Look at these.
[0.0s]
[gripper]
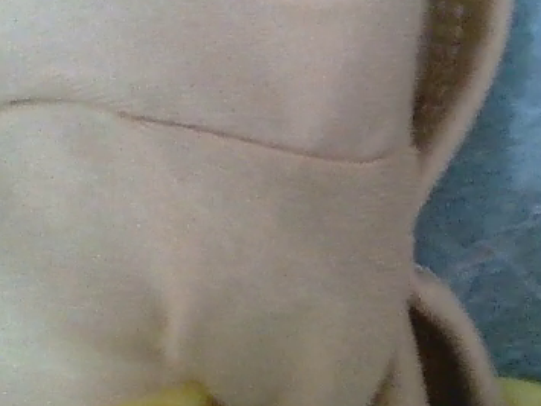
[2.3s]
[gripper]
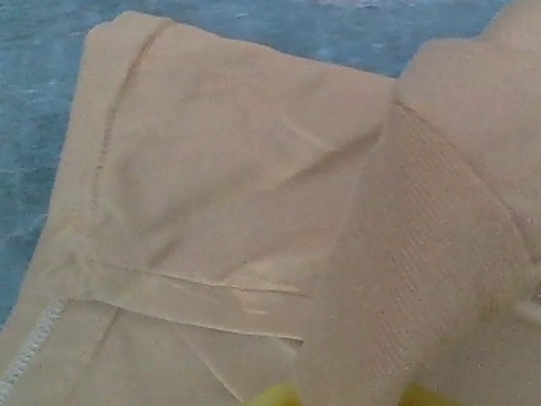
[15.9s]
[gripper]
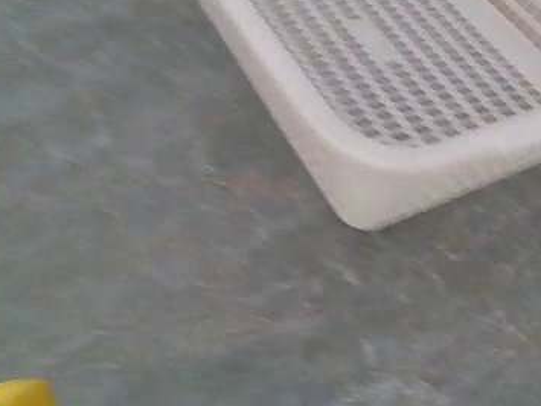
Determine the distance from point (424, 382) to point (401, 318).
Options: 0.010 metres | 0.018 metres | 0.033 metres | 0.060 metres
0.033 metres
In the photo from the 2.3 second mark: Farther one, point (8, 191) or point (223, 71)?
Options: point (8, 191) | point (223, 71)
point (8, 191)
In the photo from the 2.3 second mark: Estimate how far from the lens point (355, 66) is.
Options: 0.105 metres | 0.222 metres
0.222 metres
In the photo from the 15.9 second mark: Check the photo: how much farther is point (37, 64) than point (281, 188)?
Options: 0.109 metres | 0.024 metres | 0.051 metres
0.051 metres
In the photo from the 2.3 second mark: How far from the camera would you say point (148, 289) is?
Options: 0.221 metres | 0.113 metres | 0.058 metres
0.221 metres
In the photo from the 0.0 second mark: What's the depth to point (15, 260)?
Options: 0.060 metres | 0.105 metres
0.105 metres
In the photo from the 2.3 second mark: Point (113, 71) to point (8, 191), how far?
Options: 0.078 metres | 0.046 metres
0.078 metres
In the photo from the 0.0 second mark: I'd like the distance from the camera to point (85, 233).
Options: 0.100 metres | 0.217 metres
0.100 metres
